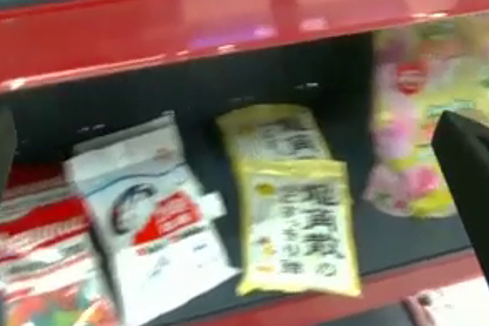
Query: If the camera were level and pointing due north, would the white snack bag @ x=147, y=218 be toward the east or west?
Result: West
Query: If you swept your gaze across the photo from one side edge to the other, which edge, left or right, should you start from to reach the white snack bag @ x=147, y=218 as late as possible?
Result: Right
